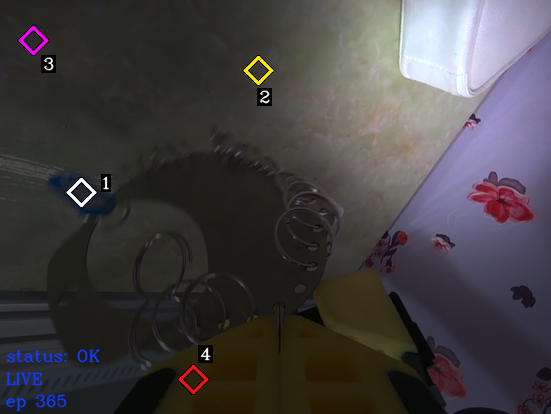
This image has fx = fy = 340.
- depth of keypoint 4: 6.2 centimetres
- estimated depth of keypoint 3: 19.7 centimetres
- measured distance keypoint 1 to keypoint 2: 18.1 centimetres
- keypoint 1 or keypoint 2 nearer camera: keypoint 1
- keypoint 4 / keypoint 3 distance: 22.7 centimetres
